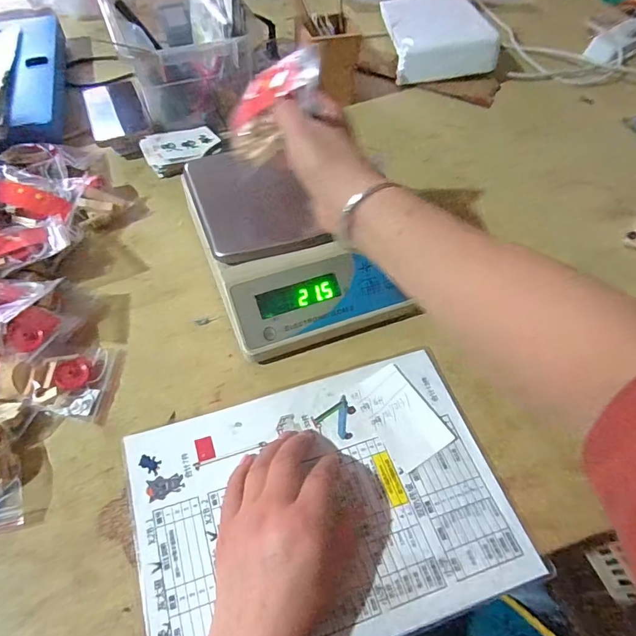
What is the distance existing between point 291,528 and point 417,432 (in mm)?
158

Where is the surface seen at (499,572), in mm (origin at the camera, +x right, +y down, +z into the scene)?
(140, 197, 340)

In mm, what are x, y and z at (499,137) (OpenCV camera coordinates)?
(272, -270, 683)

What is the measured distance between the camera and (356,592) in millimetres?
324

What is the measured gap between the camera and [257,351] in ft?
1.343

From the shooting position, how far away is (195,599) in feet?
1.026

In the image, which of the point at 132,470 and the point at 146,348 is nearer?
the point at 132,470

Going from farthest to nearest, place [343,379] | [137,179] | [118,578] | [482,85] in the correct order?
[482,85], [137,179], [343,379], [118,578]

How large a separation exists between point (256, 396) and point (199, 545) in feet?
0.438

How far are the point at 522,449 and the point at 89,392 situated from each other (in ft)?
1.305

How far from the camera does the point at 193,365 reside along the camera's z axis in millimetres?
426

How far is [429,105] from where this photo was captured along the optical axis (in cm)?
72.0

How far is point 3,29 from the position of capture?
720 mm

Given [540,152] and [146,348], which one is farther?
[540,152]

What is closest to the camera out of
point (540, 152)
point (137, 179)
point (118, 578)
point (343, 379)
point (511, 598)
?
point (118, 578)

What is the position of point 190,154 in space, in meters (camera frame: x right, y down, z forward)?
(-0.168, -0.213, 0.572)

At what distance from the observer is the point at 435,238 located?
12.06 inches

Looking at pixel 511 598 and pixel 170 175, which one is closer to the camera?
pixel 511 598

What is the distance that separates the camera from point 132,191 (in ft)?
1.839

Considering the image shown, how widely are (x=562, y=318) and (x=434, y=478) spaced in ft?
0.568

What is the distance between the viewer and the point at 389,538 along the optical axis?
1.141 ft

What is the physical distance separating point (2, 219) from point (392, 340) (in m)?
0.448

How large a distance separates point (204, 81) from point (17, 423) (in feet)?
1.620
